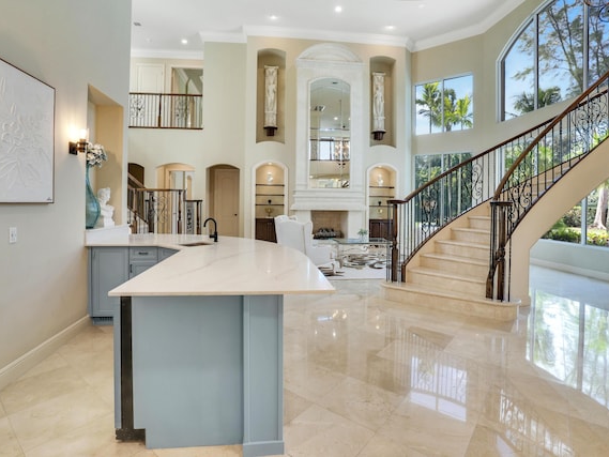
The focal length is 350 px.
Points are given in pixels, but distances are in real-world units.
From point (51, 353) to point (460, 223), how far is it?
5667mm

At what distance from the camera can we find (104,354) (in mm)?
3102

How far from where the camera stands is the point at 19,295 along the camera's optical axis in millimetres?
2700

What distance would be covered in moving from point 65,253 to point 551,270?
8822 millimetres

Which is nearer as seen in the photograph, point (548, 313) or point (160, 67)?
point (548, 313)

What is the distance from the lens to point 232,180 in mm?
10846

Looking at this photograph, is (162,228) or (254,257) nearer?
(254,257)

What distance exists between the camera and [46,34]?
2.95 meters

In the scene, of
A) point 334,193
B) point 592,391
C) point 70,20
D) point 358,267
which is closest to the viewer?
point 592,391

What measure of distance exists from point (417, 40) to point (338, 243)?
682 centimetres

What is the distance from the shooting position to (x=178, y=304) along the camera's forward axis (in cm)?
190

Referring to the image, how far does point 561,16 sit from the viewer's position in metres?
7.22

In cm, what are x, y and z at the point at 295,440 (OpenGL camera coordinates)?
(-5, -120, -198)

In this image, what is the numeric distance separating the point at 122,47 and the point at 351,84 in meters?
6.68

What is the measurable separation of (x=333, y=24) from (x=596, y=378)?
9295mm

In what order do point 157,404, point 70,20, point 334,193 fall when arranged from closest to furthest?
1. point 157,404
2. point 70,20
3. point 334,193

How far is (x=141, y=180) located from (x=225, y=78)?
146 inches

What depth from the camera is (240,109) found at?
963cm

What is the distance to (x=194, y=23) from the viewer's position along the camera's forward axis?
29.3 feet

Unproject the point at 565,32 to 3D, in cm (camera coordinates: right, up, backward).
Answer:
(525, 394, -716)

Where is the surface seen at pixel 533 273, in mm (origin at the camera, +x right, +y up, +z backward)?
(4655, -914, -7226)

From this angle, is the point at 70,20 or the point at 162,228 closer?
the point at 70,20

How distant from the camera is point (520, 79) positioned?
8299 millimetres
